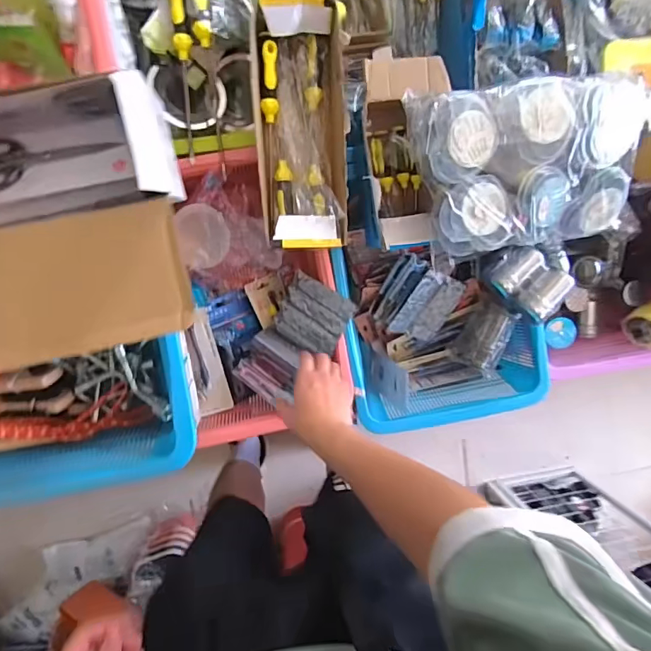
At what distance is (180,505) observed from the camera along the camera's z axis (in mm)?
1257

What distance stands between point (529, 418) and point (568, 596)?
125.3 centimetres

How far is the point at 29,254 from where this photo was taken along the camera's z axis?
1.319 ft

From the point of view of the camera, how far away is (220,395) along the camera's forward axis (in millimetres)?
758

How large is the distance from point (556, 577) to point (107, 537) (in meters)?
1.27

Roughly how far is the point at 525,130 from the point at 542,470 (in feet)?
3.76

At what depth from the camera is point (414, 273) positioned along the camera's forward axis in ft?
2.33

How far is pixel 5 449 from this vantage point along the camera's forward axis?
548 mm

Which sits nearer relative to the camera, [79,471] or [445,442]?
[79,471]

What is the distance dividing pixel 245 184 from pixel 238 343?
263 millimetres

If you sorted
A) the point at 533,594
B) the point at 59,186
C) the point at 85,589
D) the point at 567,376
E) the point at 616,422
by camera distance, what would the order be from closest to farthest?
1. the point at 533,594
2. the point at 59,186
3. the point at 567,376
4. the point at 85,589
5. the point at 616,422

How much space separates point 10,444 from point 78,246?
0.30m

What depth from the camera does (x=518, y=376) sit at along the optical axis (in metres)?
0.78

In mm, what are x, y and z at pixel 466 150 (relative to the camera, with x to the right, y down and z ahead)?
(172, -215, 559)

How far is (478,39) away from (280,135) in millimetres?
305

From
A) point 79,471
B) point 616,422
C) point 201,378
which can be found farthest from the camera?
point 616,422

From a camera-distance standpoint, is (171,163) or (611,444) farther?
(611,444)

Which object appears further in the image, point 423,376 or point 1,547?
point 1,547

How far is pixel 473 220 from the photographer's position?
0.59 meters

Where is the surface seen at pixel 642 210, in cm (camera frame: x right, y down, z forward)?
(51.3, -18.7, 75.2)

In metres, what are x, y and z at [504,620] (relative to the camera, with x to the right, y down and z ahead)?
(0.103, 0.170, 0.272)

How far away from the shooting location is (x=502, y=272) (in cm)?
69.3

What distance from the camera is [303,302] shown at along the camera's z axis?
733mm
